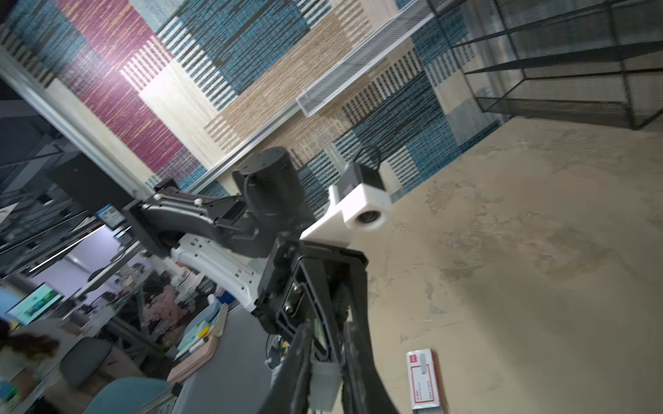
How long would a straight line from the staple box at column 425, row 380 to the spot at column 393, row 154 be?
22.3 inches.
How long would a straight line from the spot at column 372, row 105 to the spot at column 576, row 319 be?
23.4 inches.
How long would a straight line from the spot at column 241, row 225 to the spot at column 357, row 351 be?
10.2 inches.
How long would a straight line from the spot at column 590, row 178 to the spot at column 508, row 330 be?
11.6 inches.
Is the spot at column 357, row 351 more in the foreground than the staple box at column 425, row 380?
Yes.
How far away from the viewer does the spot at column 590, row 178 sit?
15.5 inches.
